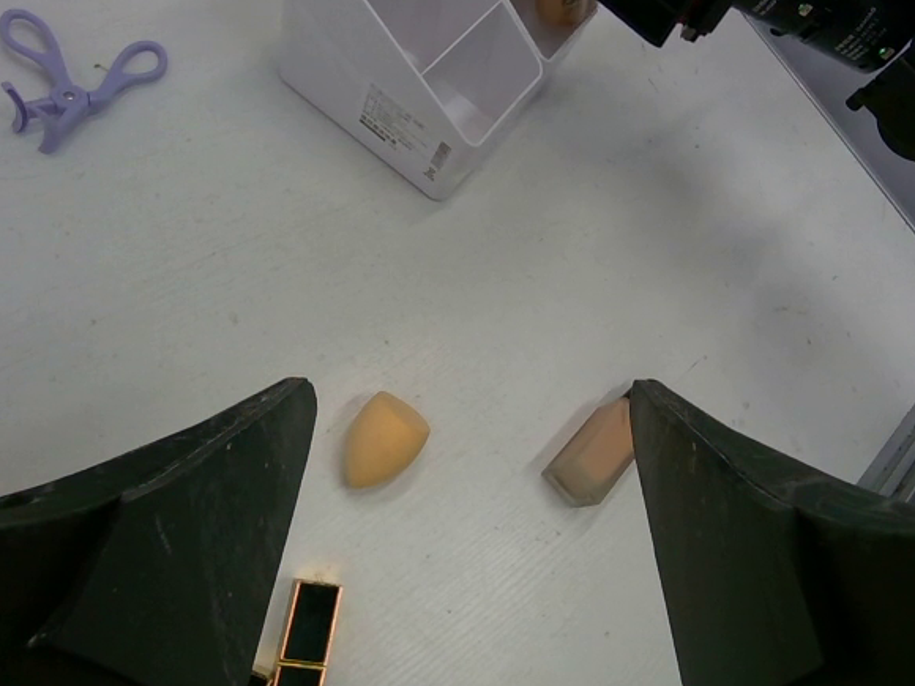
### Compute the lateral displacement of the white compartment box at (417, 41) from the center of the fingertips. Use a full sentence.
Measured left/right from the fingertips, the white compartment box sits 5.1 cm left.

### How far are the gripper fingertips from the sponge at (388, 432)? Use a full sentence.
The sponge at (388, 432) is located 19.4 cm from the end effector's fingertips.

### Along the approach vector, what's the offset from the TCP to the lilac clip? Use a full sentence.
The approach depth from the fingertips to the lilac clip is about 23.7 cm.

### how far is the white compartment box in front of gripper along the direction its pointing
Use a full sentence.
Moving straight along its axis, the tool tip reaches the level of the white compartment box after 35.8 cm.

